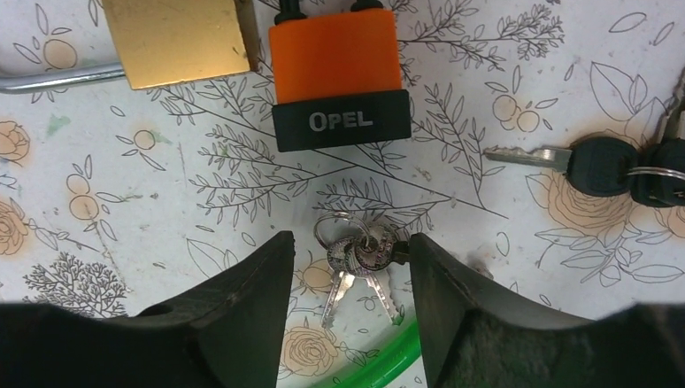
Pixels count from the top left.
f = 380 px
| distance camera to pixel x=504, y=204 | 150 mm. |
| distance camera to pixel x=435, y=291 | 100 mm. |
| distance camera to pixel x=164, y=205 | 161 mm. |
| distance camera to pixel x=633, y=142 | 141 mm. |
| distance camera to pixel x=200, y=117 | 150 mm. |
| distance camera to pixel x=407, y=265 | 160 mm. |
